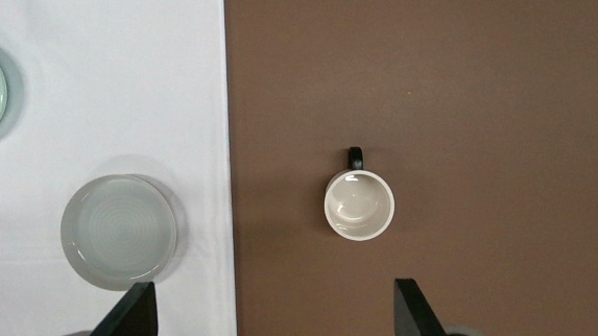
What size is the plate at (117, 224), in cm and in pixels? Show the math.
Real size ≈ 17.8 cm
Edge pixels: (118, 175), (118, 289)
Size in pixels = 289 - 175 = 114 px
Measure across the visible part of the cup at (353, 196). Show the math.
Real size ≈ 10.0 cm
Edge pixels: (336, 174), (380, 232)
Size in pixels = sqrt((380 - 336)^2 + (232 - 174)^2) = 73 px
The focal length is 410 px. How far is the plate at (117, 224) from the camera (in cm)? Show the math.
Distance = focal length * real size / size in pixels = 410 * 17.8 / 114 = 64.0 cm
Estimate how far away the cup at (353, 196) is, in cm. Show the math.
Distance = focal length * real size / size in pixels = 410 * 10.0 / 73 = 56.2 cm
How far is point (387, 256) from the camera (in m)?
0.621
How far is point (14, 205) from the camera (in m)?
0.646
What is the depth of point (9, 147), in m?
0.645
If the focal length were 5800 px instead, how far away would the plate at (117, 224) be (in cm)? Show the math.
Distance = focal length * real size / size in pixels = 5800 * 17.8 / 114 = 905.6 cm
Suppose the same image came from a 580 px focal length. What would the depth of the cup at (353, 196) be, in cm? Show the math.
Distance = focal length * real size / size in pixels = 580 * 10.0 / 73 = 79.5 cm
